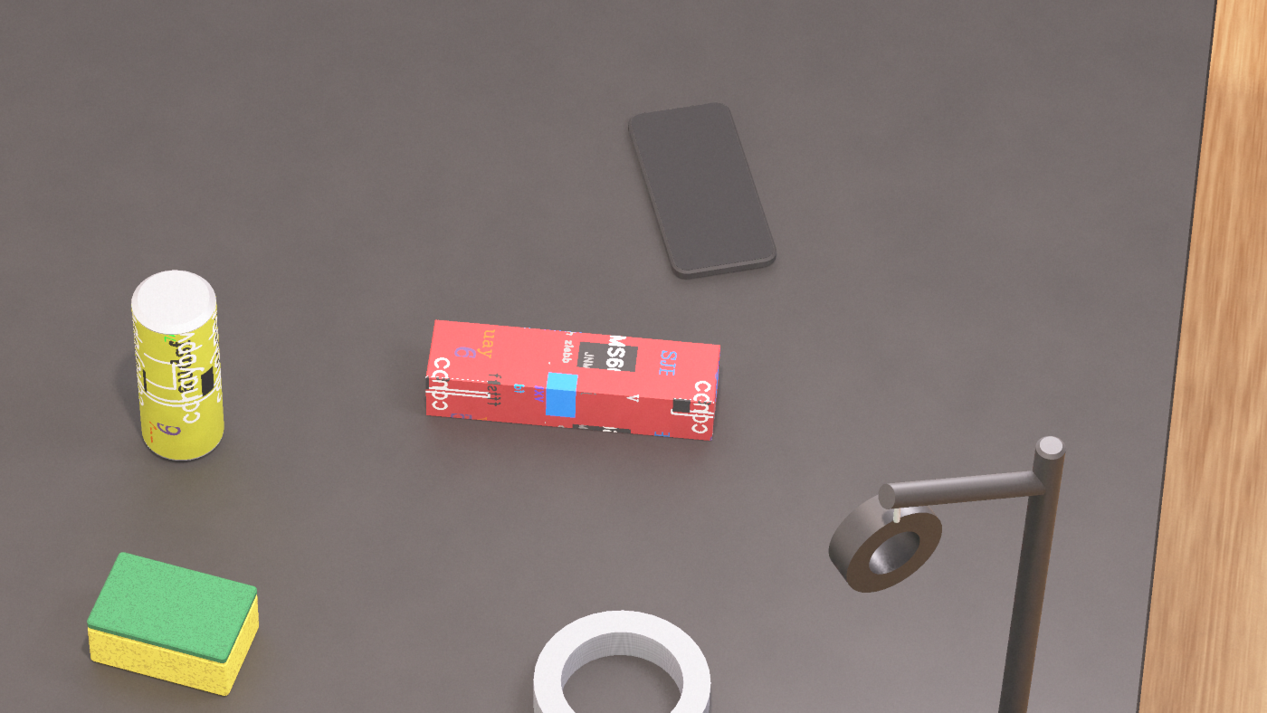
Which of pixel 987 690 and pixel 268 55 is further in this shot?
pixel 268 55

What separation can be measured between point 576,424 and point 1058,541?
1.053ft

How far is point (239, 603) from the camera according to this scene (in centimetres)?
300.0

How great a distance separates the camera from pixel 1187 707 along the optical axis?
3.806 meters

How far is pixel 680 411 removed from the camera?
3.125 meters

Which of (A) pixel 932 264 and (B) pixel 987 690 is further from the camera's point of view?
(A) pixel 932 264

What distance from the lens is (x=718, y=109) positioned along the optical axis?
3.325 metres

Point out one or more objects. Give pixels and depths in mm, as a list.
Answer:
- box (573, 380): 3125 mm
- phone (701, 190): 3276 mm

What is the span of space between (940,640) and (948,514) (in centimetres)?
10.1

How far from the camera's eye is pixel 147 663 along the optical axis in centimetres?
300.1

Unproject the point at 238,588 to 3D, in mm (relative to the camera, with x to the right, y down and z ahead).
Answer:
(-245, 144, 3008)

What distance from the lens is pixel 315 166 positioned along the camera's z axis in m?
3.293

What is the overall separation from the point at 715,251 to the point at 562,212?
0.111m

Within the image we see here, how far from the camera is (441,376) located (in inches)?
122.99

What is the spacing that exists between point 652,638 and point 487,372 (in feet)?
0.747

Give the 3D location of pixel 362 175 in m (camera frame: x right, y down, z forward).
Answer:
(-0.184, -0.123, 3.288)

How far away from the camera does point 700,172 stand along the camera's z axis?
10.784ft

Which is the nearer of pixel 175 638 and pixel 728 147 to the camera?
pixel 175 638
